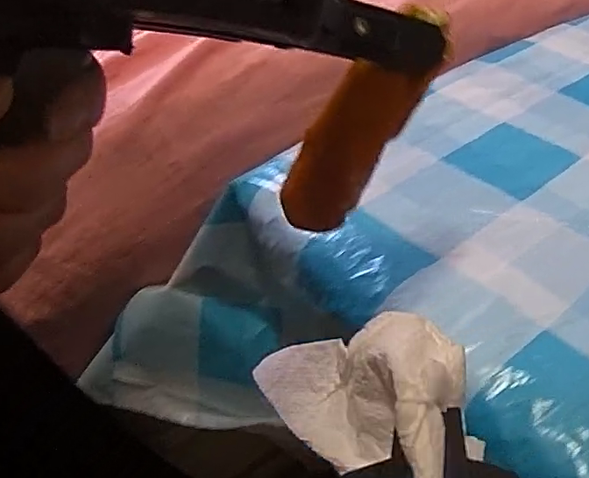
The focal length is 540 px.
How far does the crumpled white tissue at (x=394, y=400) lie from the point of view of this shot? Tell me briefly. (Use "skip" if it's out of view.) Roughly 115 millimeters.
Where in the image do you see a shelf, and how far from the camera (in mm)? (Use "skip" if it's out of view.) skip
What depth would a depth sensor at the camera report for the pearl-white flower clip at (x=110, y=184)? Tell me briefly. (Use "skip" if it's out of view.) skip
